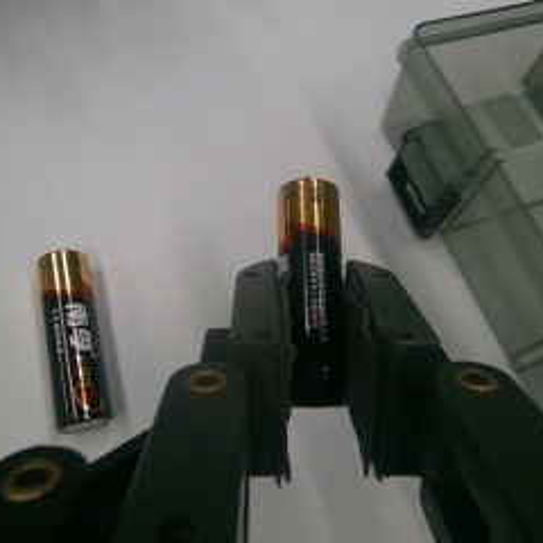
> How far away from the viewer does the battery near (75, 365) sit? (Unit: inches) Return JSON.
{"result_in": 5.0}
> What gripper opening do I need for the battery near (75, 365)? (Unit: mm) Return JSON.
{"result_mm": 13}
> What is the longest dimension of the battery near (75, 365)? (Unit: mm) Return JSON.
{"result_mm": 49}
